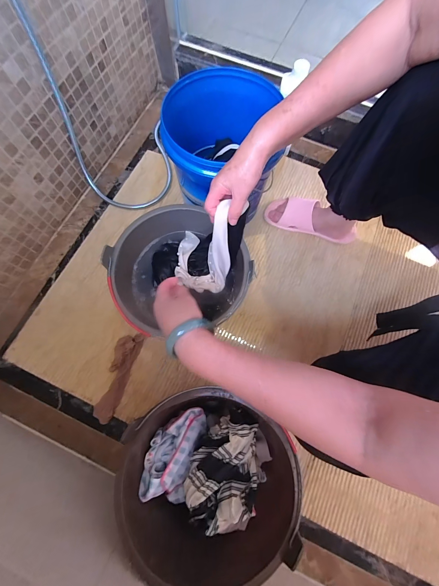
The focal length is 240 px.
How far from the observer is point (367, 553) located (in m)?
0.48

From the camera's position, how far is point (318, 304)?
1.985ft

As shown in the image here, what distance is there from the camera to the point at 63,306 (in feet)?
1.89

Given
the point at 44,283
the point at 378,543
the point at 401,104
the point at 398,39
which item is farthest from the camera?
the point at 44,283

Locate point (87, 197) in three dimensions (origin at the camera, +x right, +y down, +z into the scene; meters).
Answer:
(-0.371, -0.269, 0.682)

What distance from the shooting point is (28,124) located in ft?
1.59

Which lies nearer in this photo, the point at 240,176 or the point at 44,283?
the point at 240,176

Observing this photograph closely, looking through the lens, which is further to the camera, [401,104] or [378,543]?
[378,543]

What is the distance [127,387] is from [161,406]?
7.79 inches

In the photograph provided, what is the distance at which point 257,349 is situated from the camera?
1.886 ft

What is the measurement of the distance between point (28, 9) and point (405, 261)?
931 millimetres

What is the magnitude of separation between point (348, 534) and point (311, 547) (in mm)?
76

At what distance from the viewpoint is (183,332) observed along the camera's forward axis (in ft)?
0.96

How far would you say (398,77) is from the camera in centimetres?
29.2

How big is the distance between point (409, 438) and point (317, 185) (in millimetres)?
679

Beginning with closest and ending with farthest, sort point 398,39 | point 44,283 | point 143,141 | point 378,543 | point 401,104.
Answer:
point 398,39, point 401,104, point 378,543, point 44,283, point 143,141

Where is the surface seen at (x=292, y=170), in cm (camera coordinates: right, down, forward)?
(21.6, -36.3, 72.0)

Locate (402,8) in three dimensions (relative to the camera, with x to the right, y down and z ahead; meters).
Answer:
(0.188, -0.292, 0.249)

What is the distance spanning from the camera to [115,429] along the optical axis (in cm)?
52.0

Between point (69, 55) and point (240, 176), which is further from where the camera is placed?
point (69, 55)

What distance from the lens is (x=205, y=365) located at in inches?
10.77

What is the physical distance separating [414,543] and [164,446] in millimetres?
528

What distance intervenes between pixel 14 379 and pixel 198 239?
1.693ft
